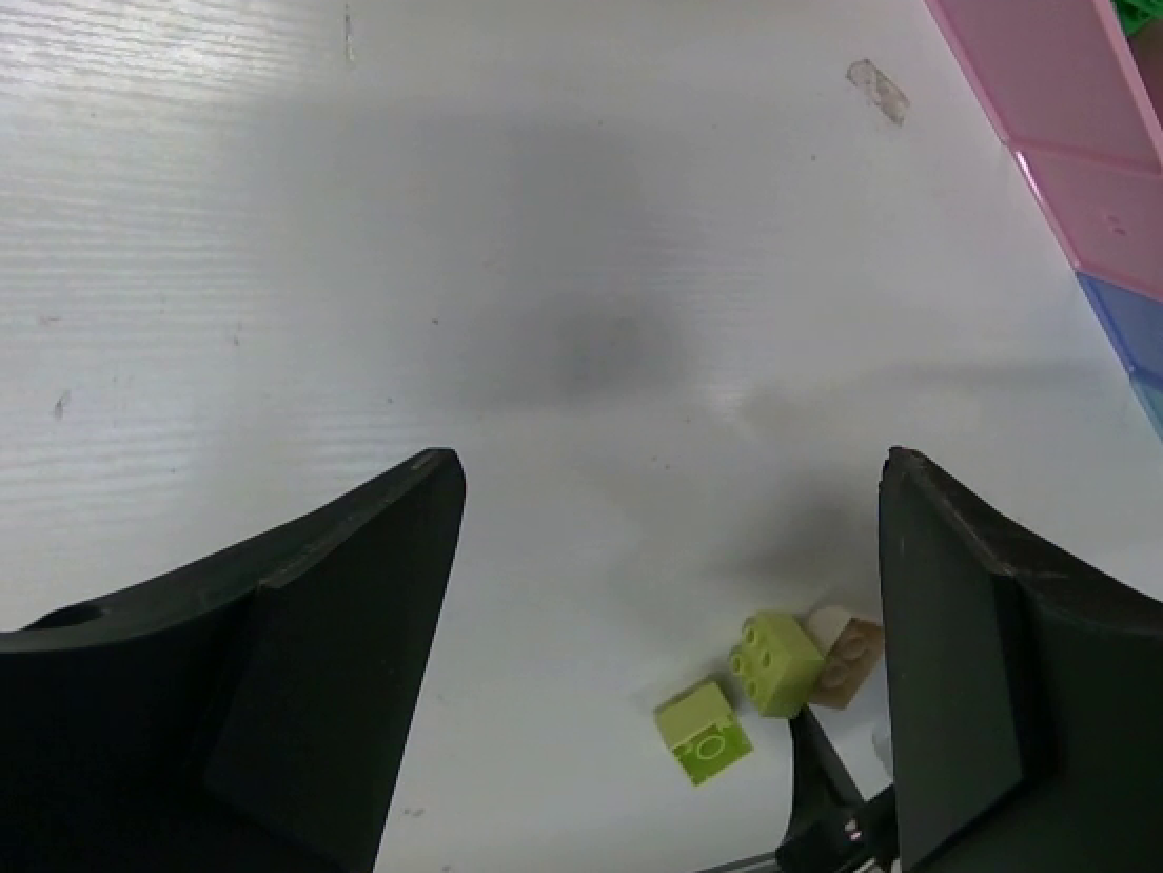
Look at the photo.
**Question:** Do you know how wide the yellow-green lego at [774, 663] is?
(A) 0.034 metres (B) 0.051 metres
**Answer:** (A)

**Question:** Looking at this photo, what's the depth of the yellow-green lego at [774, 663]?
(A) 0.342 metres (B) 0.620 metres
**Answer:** (A)

